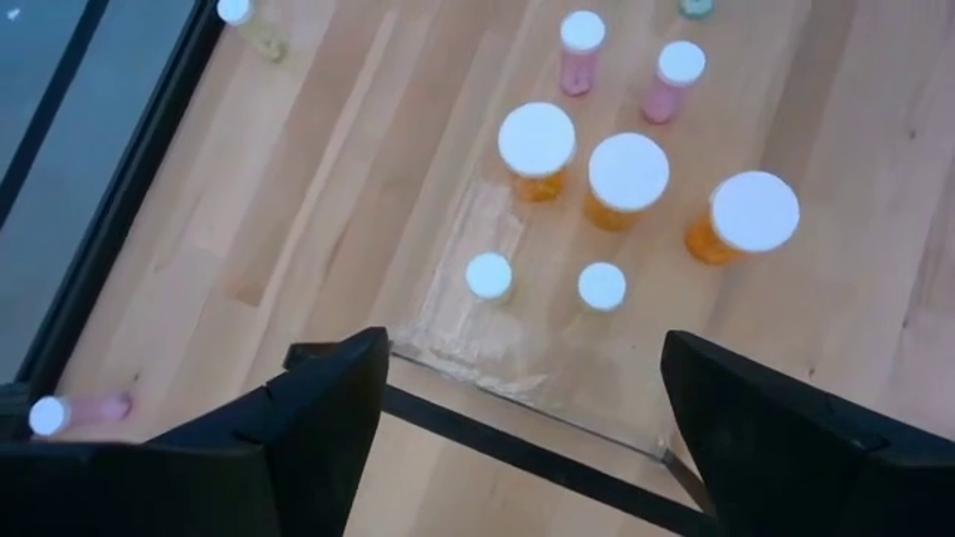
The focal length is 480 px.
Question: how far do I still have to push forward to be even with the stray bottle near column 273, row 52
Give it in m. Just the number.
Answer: 0.379

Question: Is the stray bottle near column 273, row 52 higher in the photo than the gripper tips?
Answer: yes

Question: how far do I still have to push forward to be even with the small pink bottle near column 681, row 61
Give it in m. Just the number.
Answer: 0.217

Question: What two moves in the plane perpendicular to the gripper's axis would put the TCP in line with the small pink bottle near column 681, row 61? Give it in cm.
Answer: 10.8 to the right, 7.7 up

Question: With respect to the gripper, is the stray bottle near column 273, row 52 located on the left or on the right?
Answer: left

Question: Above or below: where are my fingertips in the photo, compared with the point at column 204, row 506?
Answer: above

